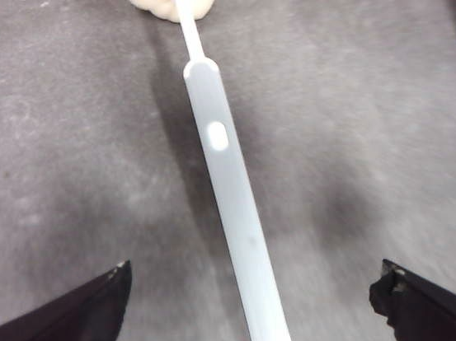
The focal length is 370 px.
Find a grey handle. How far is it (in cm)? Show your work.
Location: (237, 215)
Endpoints: (223, 227), (258, 219)
Size in the image = sqrt((258 - 223)**2 + (227 - 219)**2) = 36 px
Actual size ~ 1.9 cm
Distance from the camera = focal length * actual size / size in the image = 370 * 1.9 / 36 = 19.5 cm
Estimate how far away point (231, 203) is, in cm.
18.8
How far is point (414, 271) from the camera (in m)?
0.203
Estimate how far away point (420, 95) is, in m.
0.230
